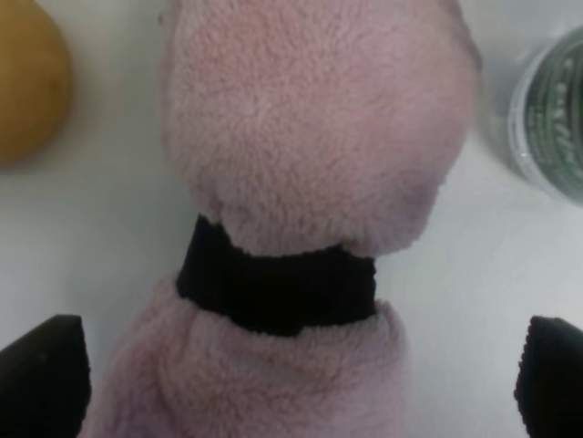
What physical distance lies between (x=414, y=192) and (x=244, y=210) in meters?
0.04

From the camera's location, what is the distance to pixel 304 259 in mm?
147

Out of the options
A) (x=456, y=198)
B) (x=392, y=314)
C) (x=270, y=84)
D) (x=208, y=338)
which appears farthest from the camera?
(x=456, y=198)

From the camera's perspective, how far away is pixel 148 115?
206mm

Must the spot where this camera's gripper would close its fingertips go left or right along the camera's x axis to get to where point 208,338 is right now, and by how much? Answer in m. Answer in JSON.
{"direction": "left", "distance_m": 0.026}

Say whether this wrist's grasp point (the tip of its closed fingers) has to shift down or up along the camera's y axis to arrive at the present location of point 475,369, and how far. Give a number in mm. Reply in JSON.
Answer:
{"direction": "down", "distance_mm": 24}

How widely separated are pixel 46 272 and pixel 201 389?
105 millimetres

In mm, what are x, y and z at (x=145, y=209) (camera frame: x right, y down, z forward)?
(-54, -5, 208)

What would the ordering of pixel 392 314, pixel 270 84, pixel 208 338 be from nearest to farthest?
pixel 270 84
pixel 208 338
pixel 392 314

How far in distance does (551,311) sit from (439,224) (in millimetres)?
52

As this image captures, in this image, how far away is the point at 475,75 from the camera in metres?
0.14

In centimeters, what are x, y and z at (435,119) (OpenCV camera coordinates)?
(3.6, -2.5, 13.5)

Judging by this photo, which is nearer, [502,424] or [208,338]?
[208,338]

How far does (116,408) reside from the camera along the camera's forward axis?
140 millimetres

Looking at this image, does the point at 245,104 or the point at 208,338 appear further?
the point at 208,338

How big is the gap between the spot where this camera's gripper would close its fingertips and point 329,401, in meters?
0.03

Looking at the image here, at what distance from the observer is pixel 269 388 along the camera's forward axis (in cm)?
14.1

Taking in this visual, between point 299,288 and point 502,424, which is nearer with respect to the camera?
point 299,288

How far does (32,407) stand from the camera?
0.295 feet

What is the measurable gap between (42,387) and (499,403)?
170mm

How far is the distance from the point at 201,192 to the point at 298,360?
0.168 ft

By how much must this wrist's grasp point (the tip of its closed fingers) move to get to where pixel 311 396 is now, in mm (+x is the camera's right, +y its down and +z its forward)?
(1, 14, 21)

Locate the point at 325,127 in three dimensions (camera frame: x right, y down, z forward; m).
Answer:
(0.008, -0.022, 0.126)

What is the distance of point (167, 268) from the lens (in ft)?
0.69

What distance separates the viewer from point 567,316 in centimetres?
20.4

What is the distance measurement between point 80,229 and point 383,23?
140 mm

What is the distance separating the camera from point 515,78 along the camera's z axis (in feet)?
0.64
